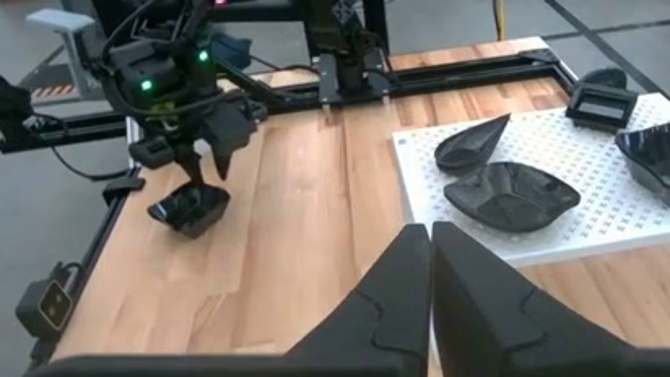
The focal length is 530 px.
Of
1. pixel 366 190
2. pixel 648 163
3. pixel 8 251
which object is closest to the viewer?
pixel 648 163

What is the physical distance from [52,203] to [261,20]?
4.885ft

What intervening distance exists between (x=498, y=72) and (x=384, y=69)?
0.688ft

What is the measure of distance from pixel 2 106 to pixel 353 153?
60.1 centimetres

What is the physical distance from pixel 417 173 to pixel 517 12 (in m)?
3.17

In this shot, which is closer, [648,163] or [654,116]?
[648,163]

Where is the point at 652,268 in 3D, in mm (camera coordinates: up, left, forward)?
(-88, -345, 548)

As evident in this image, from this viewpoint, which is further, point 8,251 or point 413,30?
point 413,30

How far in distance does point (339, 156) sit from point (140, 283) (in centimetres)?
32.4

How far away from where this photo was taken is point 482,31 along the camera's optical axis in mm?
2993

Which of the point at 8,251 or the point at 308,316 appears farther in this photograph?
the point at 8,251

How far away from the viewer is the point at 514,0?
3.44m

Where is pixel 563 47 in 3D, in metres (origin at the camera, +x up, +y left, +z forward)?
(0.780, -1.271, 2.787)

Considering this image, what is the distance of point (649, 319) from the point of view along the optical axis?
502 millimetres

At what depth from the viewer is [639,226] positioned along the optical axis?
0.42 m

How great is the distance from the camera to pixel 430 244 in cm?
9.2

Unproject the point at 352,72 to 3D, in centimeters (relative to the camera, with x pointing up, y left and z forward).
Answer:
(20.4, -3.2, 91.6)

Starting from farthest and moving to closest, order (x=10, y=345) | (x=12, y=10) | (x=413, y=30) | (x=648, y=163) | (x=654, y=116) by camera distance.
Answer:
1. (x=12, y=10)
2. (x=413, y=30)
3. (x=10, y=345)
4. (x=654, y=116)
5. (x=648, y=163)

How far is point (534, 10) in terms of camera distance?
128.44 inches

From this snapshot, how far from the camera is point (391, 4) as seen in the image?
3.59 metres

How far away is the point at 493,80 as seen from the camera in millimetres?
923

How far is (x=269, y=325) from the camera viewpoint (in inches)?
22.76

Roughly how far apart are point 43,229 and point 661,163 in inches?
88.30
